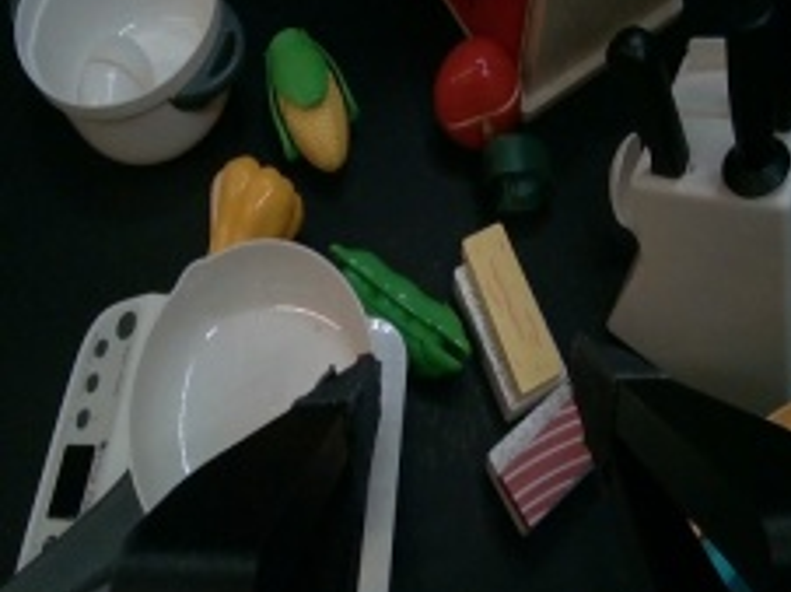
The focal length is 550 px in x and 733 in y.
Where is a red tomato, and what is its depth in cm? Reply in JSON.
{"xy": [474, 89], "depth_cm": 33.1}
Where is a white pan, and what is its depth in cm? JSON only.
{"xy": [239, 369], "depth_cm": 26.7}
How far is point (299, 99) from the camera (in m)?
0.329
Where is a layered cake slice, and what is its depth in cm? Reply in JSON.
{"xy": [526, 352], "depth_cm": 29.0}
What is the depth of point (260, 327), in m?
0.273
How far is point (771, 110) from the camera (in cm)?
19.2
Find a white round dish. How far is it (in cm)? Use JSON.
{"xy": [124, 19], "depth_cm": 36.1}
